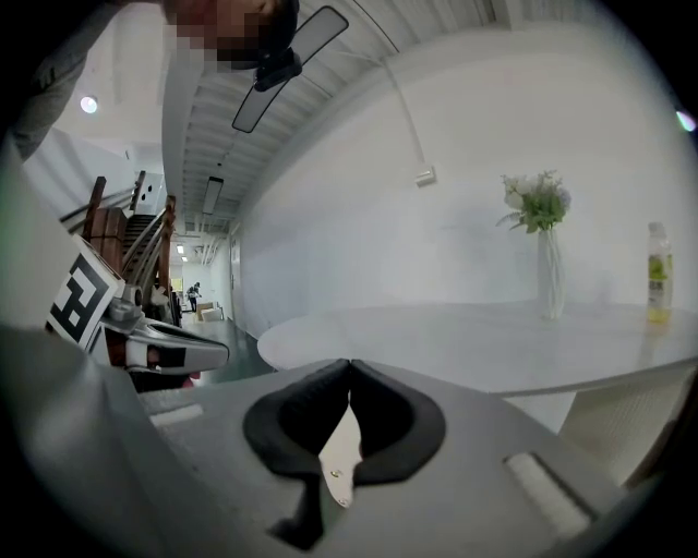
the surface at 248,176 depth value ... 79.9 inches
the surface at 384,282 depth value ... 31.5 inches
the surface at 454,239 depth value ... 22.9 inches
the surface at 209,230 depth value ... 130.6 inches
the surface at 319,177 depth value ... 43.4 inches
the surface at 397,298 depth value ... 29.8 inches
